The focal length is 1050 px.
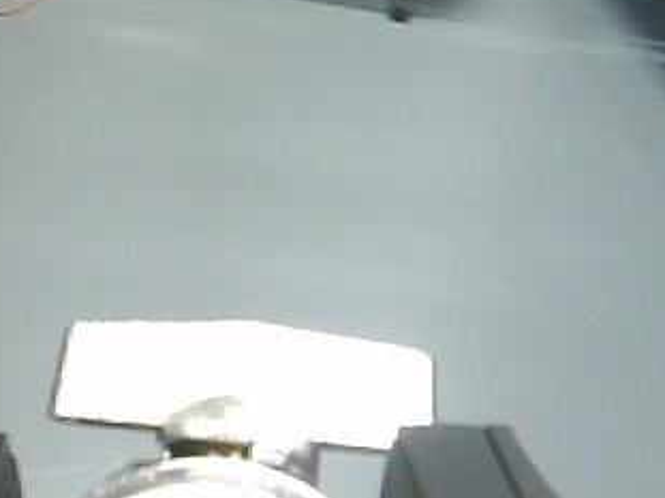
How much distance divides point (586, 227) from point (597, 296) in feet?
0.607

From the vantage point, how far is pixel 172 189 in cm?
186.2

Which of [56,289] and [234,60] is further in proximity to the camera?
[234,60]

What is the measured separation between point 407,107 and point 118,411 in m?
2.026

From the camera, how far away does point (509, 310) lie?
6.014ft

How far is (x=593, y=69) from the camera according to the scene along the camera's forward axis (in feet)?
8.268

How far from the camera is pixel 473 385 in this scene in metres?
1.685

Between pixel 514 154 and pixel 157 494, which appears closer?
pixel 157 494

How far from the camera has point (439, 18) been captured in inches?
100.72

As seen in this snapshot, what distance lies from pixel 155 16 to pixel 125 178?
0.587 m

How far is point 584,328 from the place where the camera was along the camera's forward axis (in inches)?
72.60

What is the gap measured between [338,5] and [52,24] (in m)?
0.699

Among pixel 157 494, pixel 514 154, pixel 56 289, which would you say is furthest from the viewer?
pixel 514 154

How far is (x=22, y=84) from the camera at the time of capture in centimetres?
198.7

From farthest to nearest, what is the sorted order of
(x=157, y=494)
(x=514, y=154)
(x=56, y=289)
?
(x=514, y=154), (x=56, y=289), (x=157, y=494)

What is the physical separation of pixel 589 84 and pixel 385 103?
51.8 cm

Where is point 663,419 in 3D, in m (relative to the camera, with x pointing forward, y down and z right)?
(1.735, 0.260, 0.500)

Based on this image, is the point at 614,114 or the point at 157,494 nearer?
the point at 157,494

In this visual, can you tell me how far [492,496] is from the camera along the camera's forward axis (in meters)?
0.101

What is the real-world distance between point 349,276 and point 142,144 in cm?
46.8

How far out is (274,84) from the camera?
218.4 centimetres

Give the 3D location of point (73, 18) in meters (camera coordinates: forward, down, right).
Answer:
(2.208, -0.499, -0.554)

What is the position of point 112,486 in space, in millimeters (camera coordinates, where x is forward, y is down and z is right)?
(121, 27, -25)
